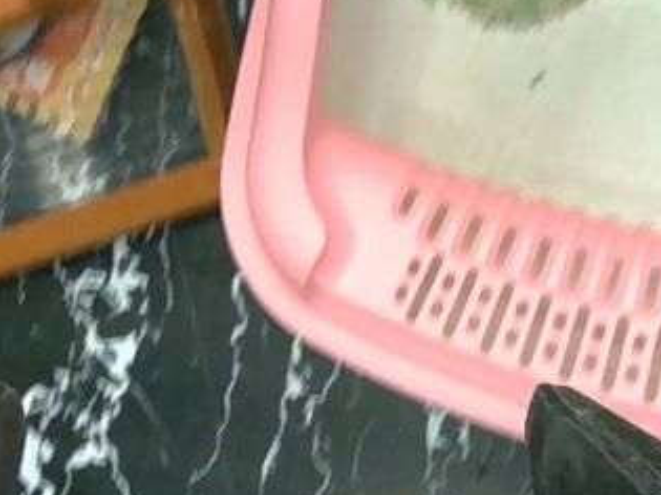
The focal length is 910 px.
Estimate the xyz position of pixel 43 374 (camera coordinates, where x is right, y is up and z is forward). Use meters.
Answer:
(-0.142, -0.063, 0.443)

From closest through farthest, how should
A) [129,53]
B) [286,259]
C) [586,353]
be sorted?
[586,353]
[286,259]
[129,53]

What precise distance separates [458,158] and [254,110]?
104 mm

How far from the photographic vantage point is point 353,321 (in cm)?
31.3

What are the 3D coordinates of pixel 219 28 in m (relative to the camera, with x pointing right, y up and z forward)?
(-0.051, 0.098, 0.416)

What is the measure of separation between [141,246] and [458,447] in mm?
175

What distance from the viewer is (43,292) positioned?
44.6cm

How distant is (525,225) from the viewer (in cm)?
30.5

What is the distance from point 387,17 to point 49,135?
0.18 meters

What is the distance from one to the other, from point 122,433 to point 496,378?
0.21 metres

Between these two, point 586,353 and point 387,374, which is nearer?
point 586,353

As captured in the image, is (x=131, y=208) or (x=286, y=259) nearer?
(x=286, y=259)

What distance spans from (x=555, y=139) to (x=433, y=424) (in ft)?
0.43

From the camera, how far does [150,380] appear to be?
0.43 metres

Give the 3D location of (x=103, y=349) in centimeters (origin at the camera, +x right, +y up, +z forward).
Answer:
(-11.0, -4.9, 43.5)

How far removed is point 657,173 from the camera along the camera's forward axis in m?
0.37

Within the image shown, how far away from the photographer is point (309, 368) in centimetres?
40.8

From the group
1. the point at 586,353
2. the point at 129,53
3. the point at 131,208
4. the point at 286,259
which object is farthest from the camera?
the point at 129,53

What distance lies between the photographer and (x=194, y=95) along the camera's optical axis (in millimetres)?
432

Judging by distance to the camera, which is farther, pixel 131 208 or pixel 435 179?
pixel 131 208

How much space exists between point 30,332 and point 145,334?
63 mm

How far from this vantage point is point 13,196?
45.5 centimetres

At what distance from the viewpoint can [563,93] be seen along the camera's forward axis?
38.6 cm
